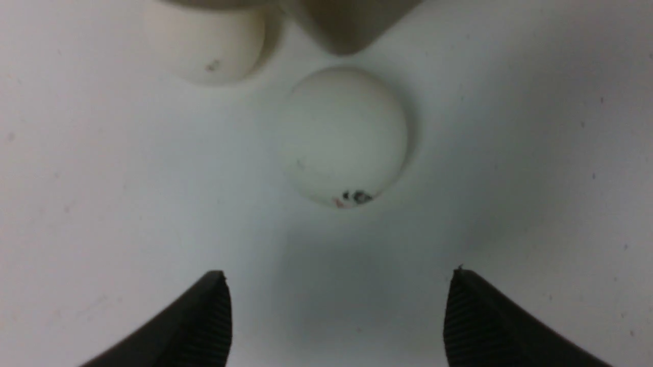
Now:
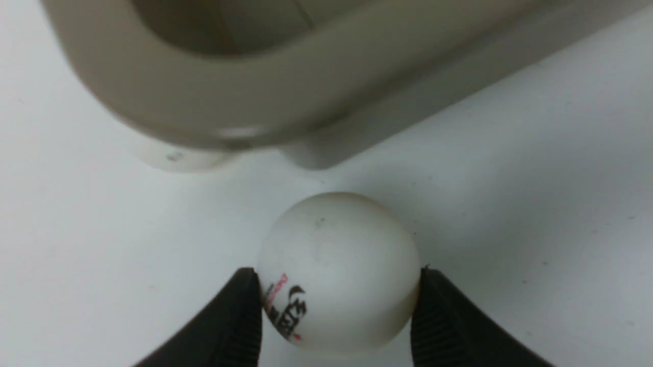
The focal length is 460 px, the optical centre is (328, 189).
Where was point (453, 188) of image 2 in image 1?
[486, 60]
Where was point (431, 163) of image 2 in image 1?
[461, 41]
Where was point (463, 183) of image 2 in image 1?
[496, 53]
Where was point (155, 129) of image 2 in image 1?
moved
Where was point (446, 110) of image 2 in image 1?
out of view
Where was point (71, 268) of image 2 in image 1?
[150, 204]
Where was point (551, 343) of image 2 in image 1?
[603, 188]
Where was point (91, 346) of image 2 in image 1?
[184, 265]
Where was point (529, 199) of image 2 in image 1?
[565, 54]
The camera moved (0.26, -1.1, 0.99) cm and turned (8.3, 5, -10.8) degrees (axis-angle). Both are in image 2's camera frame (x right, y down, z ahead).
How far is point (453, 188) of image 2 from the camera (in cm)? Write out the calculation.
In image 1: (486, 60)
Lens distortion: small
Without the rotation = (486, 60) rotated by (-8.3, -5, 10.8) degrees = (453, 158)
Shift in y = 158 - 188 = -30 px
Pixels from centre = 158 - 189 = -31 px
Depth = (focal length × move down - pixels from centre × move ahead) / shift = (460 × (-1.1) - (-31) × 0.99) / (-30) = (-506 - (-30.69)) / (-30) = -475.31 / (-30) = 15.8 cm
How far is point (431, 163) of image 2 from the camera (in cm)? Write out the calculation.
In image 1: (461, 41)
Lens distortion: small
Without the rotation = (461, 41) rotated by (-8.3, -5, 10.8) degrees = (433, 136)
Shift in y = 136 - 163 = -27 px
Pixels from centre = 136 - 189 = -53 px
Depth = (focal length × move down - pixels from centre × move ahead) / shift = (460 × (-1.1) - (-53) × 0.99) / (-27) = (-506 - (-52.47)) / (-27) = -453.53 / (-27) = 16.8 cm
